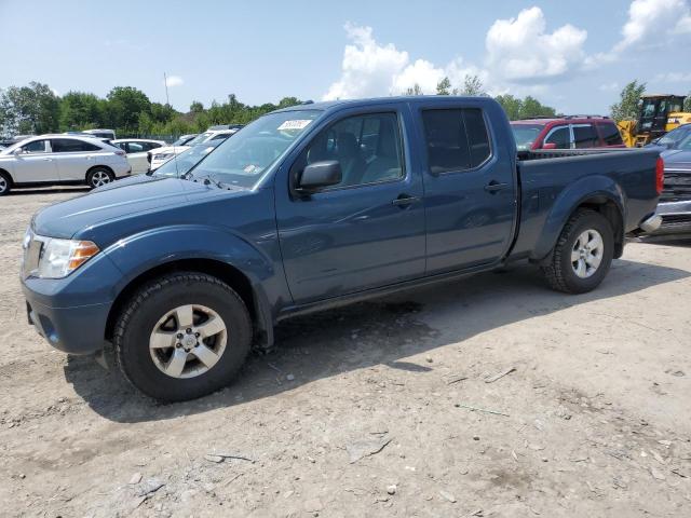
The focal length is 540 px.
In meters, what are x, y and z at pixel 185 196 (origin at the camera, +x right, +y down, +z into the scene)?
(-1.03, -0.40, 3.48)

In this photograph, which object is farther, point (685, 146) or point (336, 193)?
point (685, 146)

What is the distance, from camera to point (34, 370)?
390cm

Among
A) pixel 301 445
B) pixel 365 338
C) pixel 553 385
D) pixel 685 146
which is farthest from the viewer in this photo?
pixel 685 146

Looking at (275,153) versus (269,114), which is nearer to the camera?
(275,153)

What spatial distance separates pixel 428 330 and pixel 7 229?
8.37 m

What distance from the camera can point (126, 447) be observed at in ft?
9.72

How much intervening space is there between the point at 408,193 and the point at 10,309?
12.9 ft

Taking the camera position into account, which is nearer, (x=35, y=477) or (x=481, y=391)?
(x=35, y=477)

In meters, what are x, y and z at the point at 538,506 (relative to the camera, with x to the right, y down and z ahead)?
(0.86, 1.10, 2.41)

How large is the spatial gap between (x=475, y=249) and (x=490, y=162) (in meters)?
0.74

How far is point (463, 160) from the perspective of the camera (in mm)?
4402

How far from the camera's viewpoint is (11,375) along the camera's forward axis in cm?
384

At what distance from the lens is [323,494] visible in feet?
8.26

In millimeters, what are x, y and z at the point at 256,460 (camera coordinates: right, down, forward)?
(-458, 1036, 2789)

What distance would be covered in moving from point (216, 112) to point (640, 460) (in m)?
76.3

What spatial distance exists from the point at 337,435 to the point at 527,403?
1.18m

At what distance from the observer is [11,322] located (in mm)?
4844

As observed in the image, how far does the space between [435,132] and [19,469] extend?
3.50 m

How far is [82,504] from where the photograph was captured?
251 centimetres

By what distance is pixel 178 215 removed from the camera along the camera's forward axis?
3295 millimetres

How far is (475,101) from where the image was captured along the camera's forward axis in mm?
4621

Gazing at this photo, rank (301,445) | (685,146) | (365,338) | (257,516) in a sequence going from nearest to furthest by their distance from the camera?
(257,516)
(301,445)
(365,338)
(685,146)
